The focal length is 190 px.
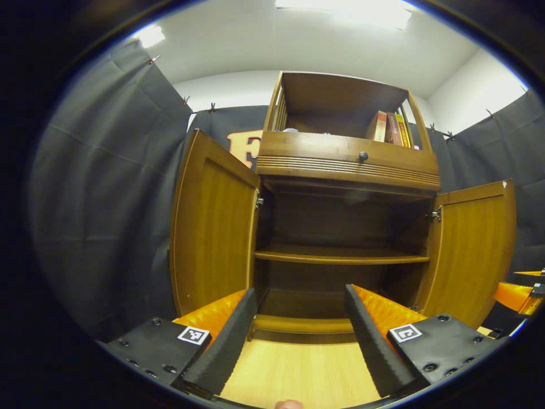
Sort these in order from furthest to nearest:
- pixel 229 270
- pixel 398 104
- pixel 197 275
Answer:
1. pixel 398 104
2. pixel 229 270
3. pixel 197 275

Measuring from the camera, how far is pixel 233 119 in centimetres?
114.9

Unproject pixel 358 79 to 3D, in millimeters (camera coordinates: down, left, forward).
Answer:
(-657, -362, 572)

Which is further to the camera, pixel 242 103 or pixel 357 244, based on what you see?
pixel 242 103

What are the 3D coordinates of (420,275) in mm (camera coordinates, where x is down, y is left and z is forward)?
(272, -486, 414)

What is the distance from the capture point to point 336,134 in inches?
33.32

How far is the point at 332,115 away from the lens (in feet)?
2.78

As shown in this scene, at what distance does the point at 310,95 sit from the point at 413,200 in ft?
2.39

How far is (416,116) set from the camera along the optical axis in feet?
1.56

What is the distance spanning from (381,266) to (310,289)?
0.39 m

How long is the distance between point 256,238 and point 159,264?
2.301ft

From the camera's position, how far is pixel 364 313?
0.287ft

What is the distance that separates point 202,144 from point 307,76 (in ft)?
2.42

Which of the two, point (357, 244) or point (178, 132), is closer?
point (357, 244)

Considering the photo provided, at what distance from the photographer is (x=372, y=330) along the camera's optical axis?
66 millimetres

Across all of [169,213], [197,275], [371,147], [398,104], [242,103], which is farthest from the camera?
[242,103]

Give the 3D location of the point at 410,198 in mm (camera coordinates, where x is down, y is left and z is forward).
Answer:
(-26, -463, 485)

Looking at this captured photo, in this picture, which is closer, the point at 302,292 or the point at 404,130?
the point at 404,130

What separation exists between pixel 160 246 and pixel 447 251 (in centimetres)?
123.5

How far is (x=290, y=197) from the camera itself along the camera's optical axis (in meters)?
0.84

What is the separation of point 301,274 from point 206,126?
1.26 m

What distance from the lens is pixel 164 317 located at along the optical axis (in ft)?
2.37

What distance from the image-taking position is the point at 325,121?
2.835 ft
